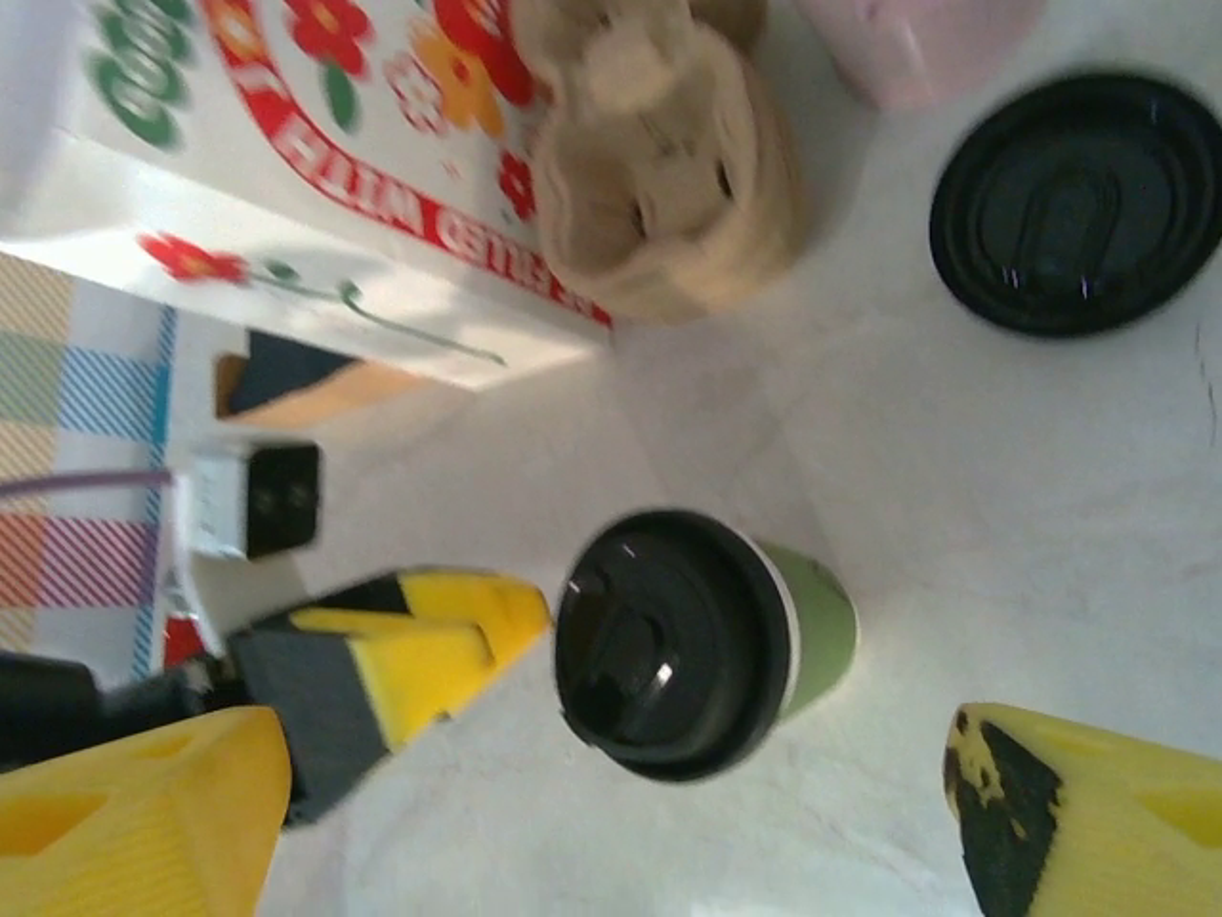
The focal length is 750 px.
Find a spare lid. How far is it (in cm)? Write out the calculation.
Location: (1075, 201)
Endpoints: (1074, 75), (1074, 337)
Apparent span = 337 − 75 = 262 px
Actual span ≈ 8.8 cm
Distance from the camera = focal length × actual span ÷ apparent span = 750 × 8.8 ÷ 262 = 25.2 cm
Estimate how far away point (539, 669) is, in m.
0.42
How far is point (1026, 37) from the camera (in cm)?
31.4
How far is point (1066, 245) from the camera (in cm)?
27.1
